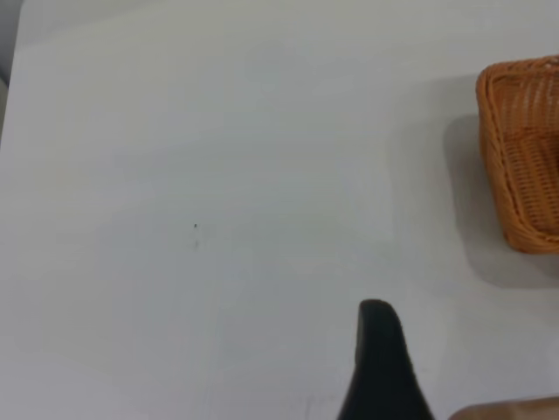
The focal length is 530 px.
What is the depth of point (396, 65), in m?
0.644
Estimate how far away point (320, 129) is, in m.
0.602
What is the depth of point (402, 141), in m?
0.590
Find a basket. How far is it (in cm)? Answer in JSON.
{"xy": [517, 91], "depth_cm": 52.9}
